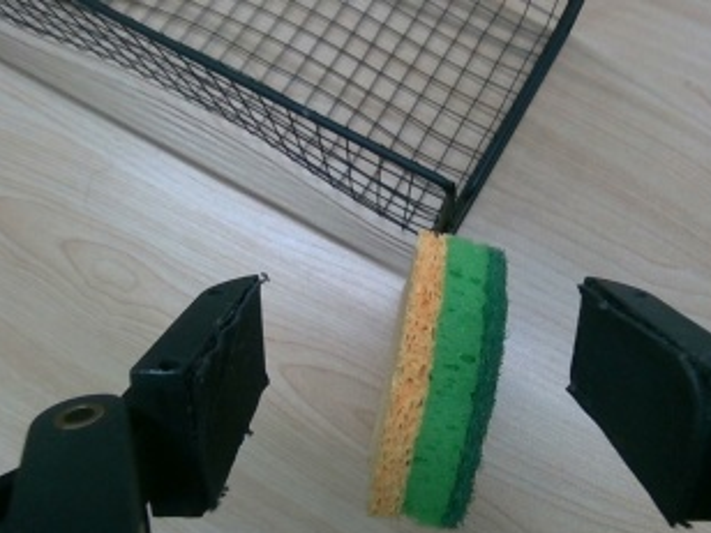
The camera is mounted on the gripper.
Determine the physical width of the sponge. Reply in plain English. 2.6 cm or so.
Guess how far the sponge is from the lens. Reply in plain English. The sponge sits about 12.5 cm away.
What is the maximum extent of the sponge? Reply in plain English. 7.4 cm, roughly.
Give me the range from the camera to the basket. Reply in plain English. Looks like 25.9 cm.
